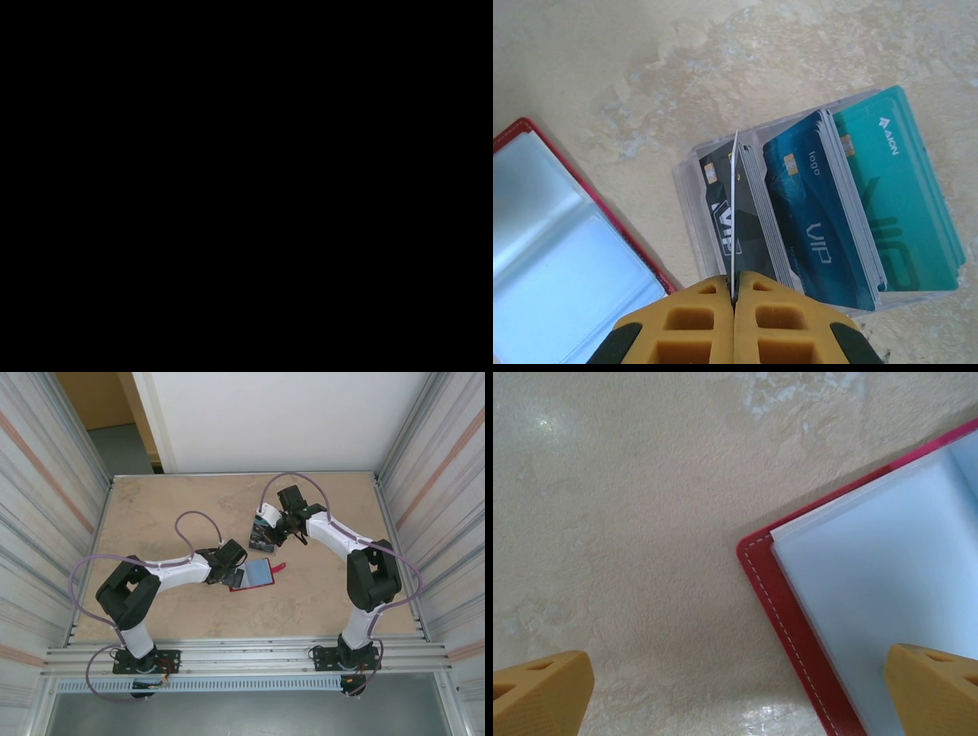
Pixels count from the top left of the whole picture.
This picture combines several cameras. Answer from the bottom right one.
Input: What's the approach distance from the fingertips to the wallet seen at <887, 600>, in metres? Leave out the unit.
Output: 0.014
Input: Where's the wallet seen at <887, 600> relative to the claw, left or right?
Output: right
